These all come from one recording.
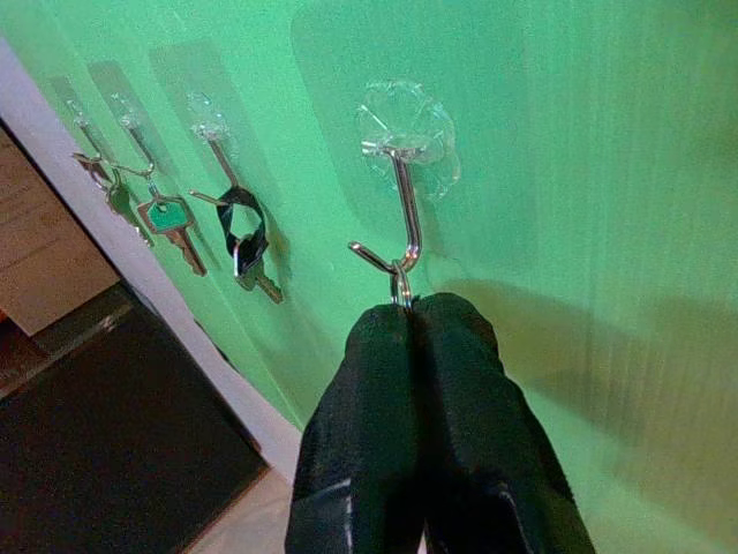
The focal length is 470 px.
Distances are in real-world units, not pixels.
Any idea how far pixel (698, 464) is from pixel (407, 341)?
2.7 in.
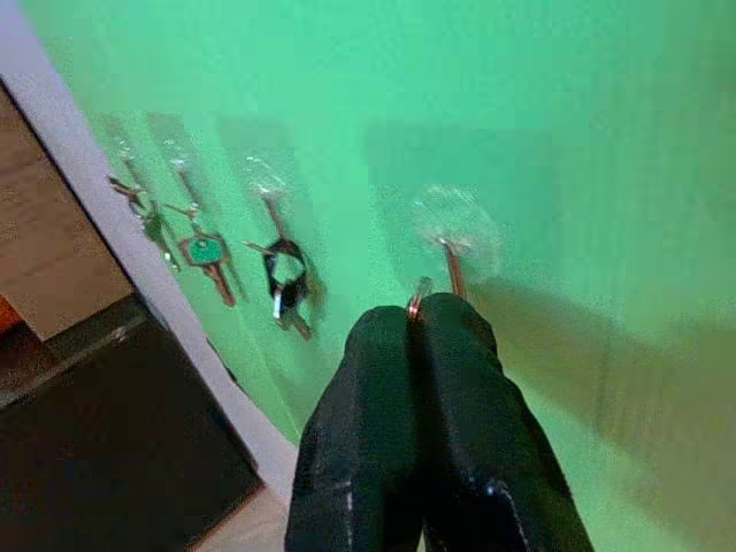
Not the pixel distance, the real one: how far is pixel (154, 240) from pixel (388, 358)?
11.7 in.
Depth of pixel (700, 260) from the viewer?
2.9 in.
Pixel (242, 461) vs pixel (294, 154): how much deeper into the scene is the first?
29.5 in.
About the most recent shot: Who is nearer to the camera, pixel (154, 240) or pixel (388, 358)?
Pixel (388, 358).
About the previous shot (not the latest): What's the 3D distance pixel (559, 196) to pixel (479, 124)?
0.8 in.
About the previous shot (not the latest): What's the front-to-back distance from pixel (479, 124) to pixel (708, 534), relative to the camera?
1.0 in.
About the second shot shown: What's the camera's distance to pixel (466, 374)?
2.8 in.
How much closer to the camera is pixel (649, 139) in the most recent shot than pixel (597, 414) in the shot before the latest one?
1.5 in.
